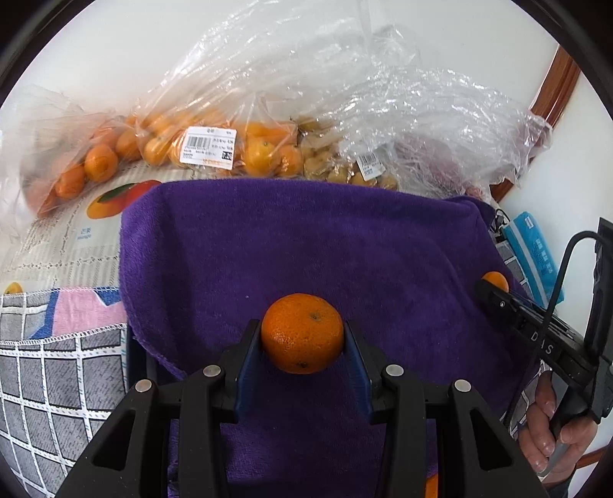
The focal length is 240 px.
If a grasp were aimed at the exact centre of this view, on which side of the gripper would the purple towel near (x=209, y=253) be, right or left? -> Left
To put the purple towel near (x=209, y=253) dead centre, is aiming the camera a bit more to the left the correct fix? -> Yes
